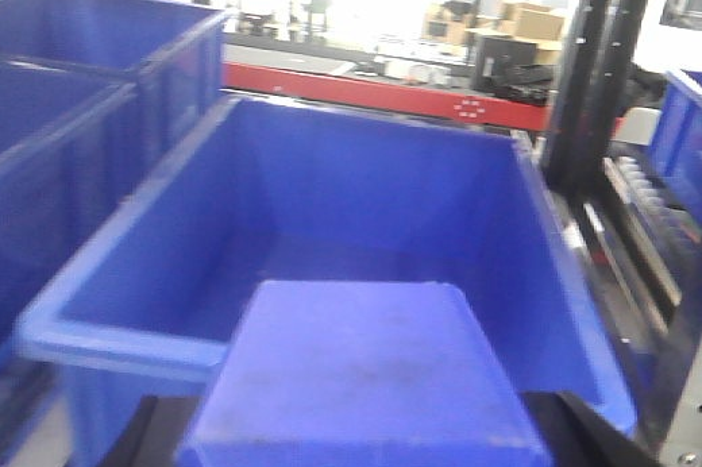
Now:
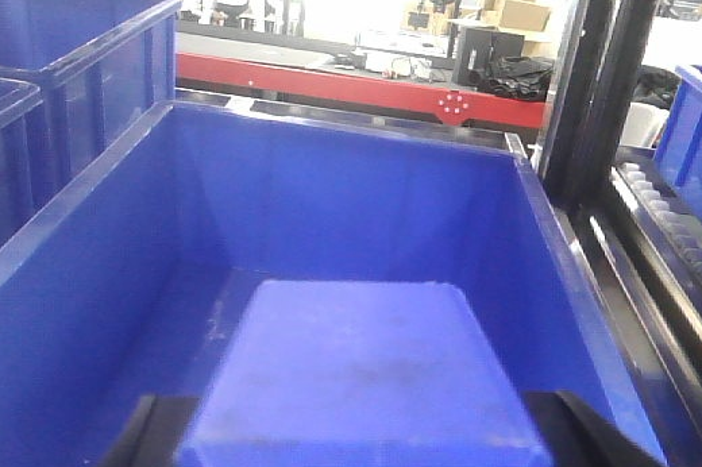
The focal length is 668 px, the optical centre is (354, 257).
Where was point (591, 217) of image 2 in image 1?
[586, 203]
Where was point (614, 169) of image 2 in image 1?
[609, 160]
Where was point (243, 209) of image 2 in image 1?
[289, 187]
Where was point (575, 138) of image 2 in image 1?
[575, 134]
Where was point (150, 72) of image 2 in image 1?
[203, 75]
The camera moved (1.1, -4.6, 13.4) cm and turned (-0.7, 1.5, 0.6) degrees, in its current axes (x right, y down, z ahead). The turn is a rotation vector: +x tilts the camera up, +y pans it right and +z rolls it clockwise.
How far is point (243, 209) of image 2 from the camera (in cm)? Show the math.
In image 1: (289, 187)
Lens distortion: small
Corrected for the turn = (289, 187) rotated by (0.7, -1.5, -0.6) degrees = (270, 179)
Disparity in y = 179 - 209 = -30 px
Pixels from centre = 179 - 257 = -78 px
Depth = (focal length × move down - pixels from centre × move ahead) / disparity = (668 × (-4.6) - (-78) × 13.4) / (-30) = (-3072.8 - (-1045.2)) / (-30) = -2027.6 / (-30) = 67.6 cm
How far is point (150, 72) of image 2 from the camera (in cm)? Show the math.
In image 1: (203, 75)
Lens distortion: small
Corrected for the turn = (203, 75) rotated by (0.7, -1.5, -0.6) degrees = (182, 67)
Disparity in x = 182 - 150 = 32 px
Pixels from centre = 182 - 354 = -172 px
Depth = (focal length × move right - pixels from centre × move ahead) / disparity = (668 × 1.1 - (-172) × 13.4) / 32 = (734.8 - (-2304.8)) / 32 = 3039.6 / 32 = 95.0 cm
